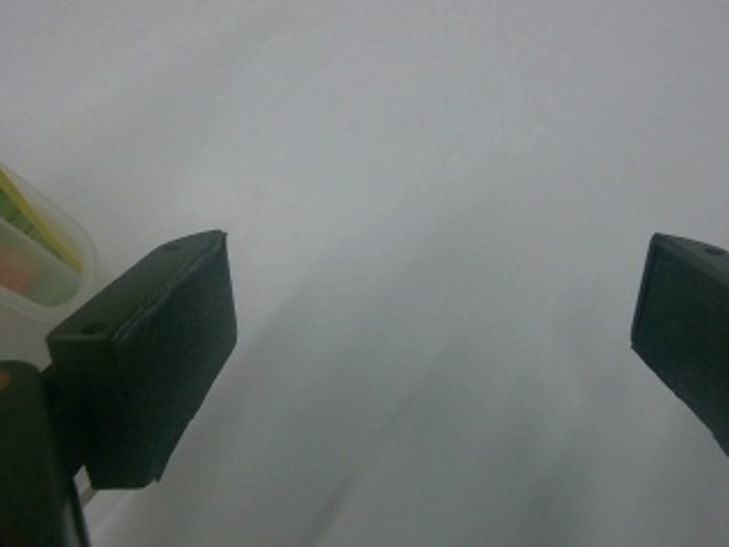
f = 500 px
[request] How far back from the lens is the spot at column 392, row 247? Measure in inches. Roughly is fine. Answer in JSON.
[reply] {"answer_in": 6}
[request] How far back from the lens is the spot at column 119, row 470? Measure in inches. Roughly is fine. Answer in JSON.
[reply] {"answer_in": 3}
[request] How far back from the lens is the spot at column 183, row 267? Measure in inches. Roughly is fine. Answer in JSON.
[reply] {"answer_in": 4}
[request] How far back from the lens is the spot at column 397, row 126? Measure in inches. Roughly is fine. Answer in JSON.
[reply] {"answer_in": 8}
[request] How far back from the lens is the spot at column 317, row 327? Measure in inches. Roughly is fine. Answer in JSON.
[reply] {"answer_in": 6}
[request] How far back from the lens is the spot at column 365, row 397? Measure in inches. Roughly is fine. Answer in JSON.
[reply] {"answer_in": 5}
